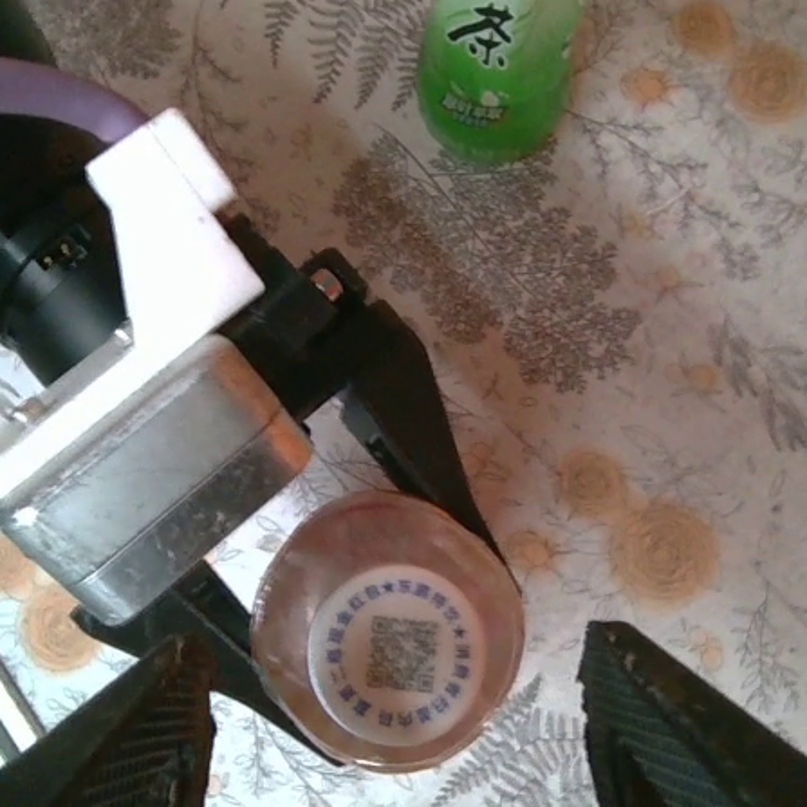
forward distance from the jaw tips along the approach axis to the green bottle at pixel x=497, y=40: 20 cm
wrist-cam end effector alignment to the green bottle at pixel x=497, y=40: right 4 cm and up 8 cm
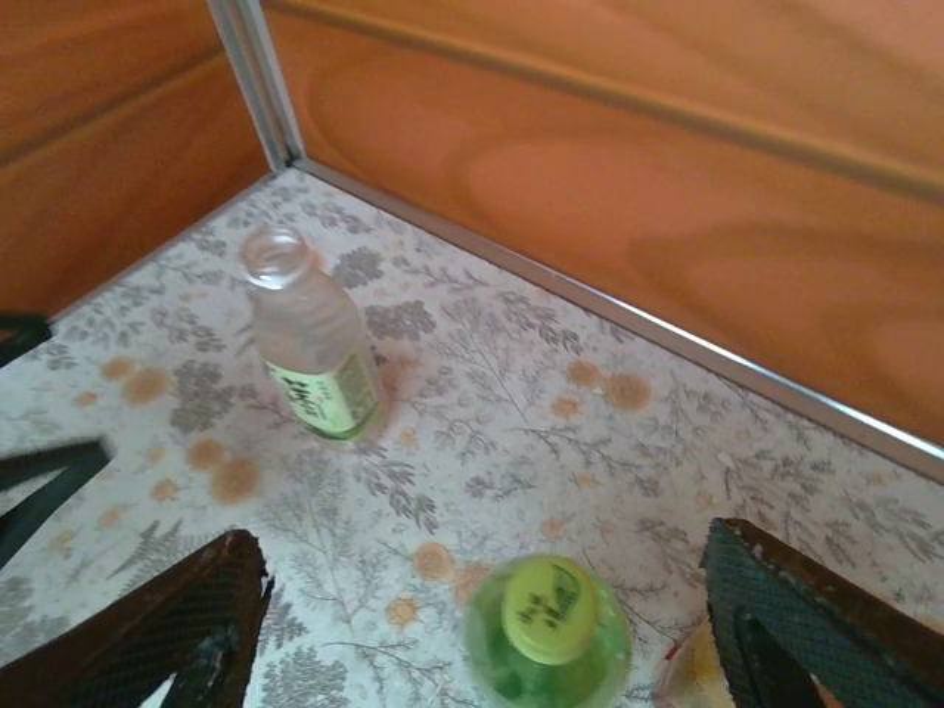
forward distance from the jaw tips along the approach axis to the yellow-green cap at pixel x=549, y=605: 5 cm
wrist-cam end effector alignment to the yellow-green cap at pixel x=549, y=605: right 2 cm and down 8 cm
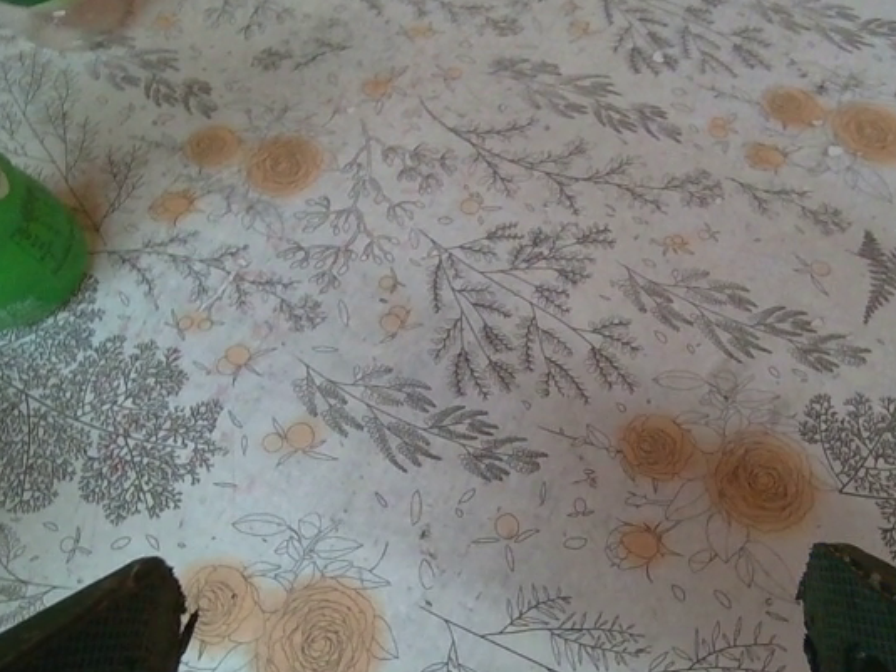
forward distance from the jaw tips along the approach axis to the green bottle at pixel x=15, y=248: 17 cm
